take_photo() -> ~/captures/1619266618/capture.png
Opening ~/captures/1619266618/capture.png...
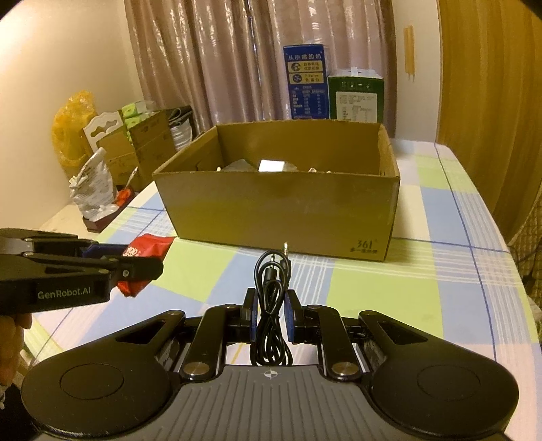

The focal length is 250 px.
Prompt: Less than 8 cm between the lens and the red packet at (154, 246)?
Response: No

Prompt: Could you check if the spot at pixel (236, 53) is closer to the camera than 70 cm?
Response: No

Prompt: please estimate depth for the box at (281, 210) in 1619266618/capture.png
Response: Roughly 31.9 cm from the viewpoint.

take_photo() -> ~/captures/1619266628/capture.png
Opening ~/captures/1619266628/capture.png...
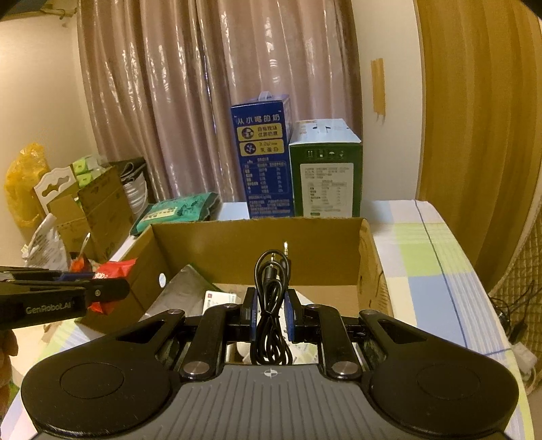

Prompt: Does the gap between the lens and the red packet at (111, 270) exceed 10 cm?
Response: Yes

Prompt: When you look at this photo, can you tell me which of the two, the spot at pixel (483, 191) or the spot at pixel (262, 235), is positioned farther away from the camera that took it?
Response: It's the spot at pixel (483, 191).

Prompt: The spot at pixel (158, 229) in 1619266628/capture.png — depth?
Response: It's 39.1 cm away.

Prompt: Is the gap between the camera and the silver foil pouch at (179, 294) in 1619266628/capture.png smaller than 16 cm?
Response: No

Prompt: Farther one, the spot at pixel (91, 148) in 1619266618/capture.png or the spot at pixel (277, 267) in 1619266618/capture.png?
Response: My answer is the spot at pixel (91, 148) in 1619266618/capture.png.

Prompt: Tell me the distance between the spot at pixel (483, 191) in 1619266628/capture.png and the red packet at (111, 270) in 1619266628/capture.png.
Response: They're about 86.2 cm apart.

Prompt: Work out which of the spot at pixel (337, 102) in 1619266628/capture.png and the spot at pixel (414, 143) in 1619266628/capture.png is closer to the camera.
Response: Pretty sure it's the spot at pixel (414, 143) in 1619266628/capture.png.

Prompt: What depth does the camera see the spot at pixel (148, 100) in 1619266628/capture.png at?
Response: The depth is 131.9 cm.

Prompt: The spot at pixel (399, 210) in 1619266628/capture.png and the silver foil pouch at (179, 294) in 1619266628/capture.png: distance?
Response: Best guess: 53.4 cm.

